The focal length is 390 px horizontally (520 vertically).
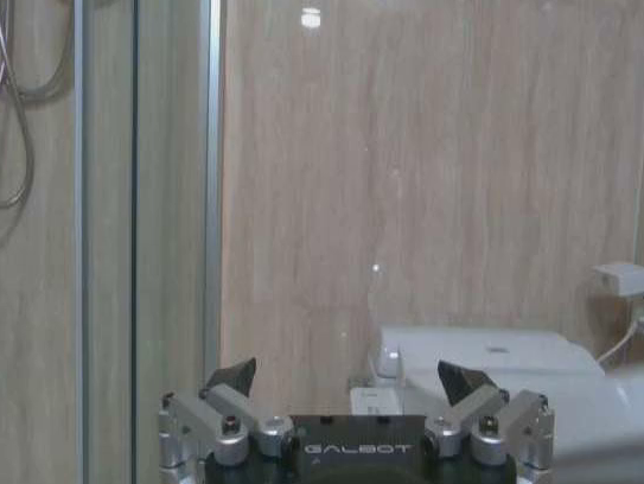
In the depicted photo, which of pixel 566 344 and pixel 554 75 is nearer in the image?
pixel 566 344

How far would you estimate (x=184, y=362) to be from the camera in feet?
2.516

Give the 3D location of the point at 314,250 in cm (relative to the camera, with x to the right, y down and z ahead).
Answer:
(-2.0, 1.6, 89.6)

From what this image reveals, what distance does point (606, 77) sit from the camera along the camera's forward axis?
941 millimetres

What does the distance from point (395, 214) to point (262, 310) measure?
0.355 m

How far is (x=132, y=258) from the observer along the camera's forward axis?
19.39 inches

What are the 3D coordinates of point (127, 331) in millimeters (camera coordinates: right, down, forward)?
(-247, 85, 488)

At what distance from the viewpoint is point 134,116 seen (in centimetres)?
50.9

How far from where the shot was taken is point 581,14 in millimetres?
937

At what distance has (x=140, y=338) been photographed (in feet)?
1.732

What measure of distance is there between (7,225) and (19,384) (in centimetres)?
27.2

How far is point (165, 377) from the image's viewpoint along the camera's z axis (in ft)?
2.215

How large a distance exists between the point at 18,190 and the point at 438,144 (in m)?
0.966

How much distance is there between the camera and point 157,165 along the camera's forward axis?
60.7 centimetres

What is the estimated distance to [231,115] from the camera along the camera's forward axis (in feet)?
2.906

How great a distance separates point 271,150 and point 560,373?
0.672 meters

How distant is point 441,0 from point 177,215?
0.714 m

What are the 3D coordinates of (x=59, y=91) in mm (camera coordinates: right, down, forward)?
(-588, -252, 871)

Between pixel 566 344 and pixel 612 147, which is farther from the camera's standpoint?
pixel 612 147

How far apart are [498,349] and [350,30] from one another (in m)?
0.623
